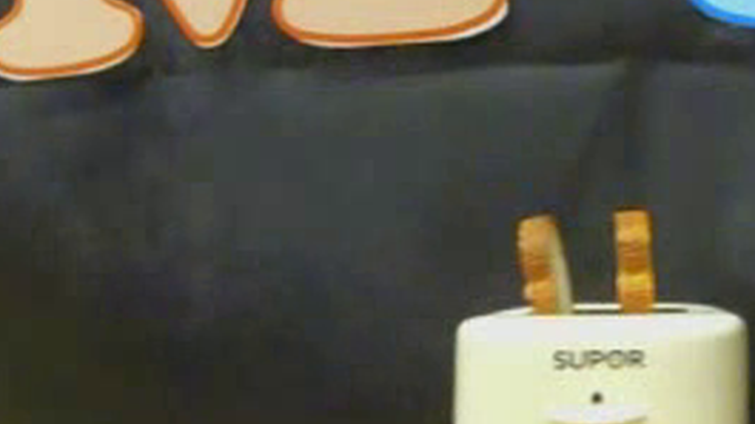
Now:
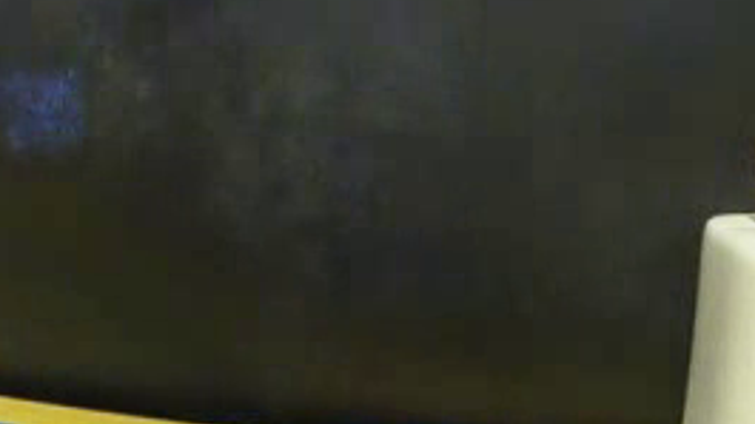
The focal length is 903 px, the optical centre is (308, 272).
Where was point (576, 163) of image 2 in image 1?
[411, 270]
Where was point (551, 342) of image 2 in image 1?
[404, 412]
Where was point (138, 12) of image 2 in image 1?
[76, 162]
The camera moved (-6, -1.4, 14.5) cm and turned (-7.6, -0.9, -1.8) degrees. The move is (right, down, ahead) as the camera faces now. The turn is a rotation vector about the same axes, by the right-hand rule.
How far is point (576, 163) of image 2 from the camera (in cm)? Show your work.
Match in image 1: (411, 270)
Lens distortion: too large to triangulate
Depth ~ 45.9 cm
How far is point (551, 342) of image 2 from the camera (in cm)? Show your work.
Match in image 1: (404, 412)
Lens distortion: too large to triangulate
Depth ~ 49.3 cm
